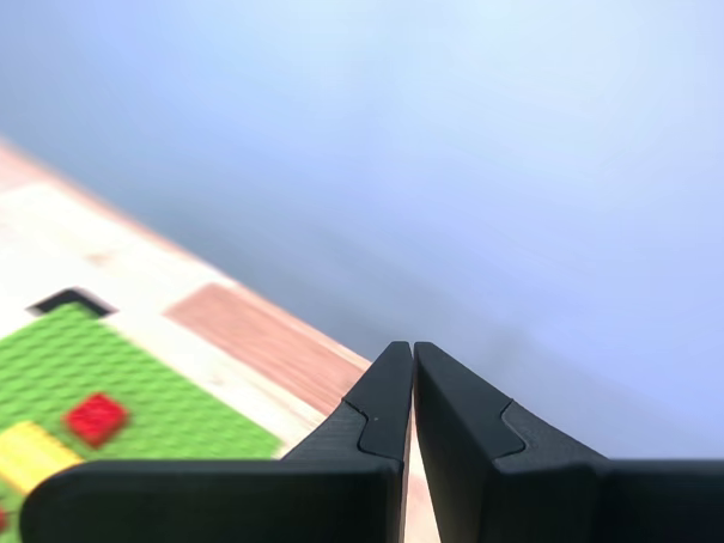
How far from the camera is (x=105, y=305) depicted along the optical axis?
486 mm

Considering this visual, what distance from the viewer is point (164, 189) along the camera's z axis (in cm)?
130.6

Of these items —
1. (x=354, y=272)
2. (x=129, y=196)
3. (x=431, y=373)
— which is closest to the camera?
(x=431, y=373)

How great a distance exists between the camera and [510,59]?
0.79 metres

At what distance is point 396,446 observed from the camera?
60 millimetres

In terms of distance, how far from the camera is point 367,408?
7.1cm

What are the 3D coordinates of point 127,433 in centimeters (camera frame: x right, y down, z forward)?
(-19.1, 13.2, 38.5)

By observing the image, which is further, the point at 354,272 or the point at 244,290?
the point at 354,272

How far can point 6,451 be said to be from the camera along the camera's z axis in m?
0.34

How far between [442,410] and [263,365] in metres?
0.43

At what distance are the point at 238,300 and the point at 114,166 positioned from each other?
1020 millimetres

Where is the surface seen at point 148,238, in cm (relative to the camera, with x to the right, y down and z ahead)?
(-26.1, -4.0, 58.3)

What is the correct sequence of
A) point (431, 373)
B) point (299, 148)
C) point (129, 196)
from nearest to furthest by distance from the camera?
point (431, 373) → point (299, 148) → point (129, 196)

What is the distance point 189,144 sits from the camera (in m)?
1.19

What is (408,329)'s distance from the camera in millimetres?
1160

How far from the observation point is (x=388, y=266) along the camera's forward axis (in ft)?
3.61

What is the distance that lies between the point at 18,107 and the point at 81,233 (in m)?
1.09

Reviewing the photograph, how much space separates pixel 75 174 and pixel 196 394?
125.4cm

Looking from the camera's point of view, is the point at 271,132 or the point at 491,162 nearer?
the point at 491,162

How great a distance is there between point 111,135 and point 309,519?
1464 mm

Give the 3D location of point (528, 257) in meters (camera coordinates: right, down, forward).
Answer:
(0.331, -0.027, 0.932)

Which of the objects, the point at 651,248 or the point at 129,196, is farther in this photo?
the point at 129,196

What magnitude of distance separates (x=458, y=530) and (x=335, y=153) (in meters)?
1.00
